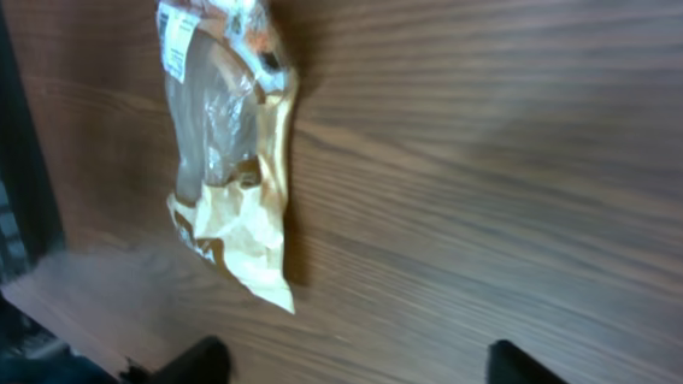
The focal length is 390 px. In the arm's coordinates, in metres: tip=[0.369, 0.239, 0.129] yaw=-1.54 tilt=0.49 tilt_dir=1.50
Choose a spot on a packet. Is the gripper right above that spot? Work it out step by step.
Packet: at (230, 74)
Where the gripper would land: (490, 196)
Error right in the image ≈ -0.141 m
Error up in the image ≈ 0.060 m
Image right, in the arm's axes = (cos(yaw), sin(yaw)) = (cos(-1.54), sin(-1.54)) = (0.031, -1.000)
Image up, in the arm's axes = (-sin(yaw), cos(yaw)) = (1.000, 0.031)
Move = error right * image right + error up * image up = -0.141 * (0.031, -1.000) + 0.060 * (1.000, 0.031) = (0.056, 0.143) m
Goal = tip + move = (0.369, 0.239) + (0.056, 0.143) = (0.425, 0.382) m
Distance to move = sqrt(0.056^2 + 0.143^2) = 0.154 m
Lined up (within 0.02 m)? 0.154 >= 0.02, so no
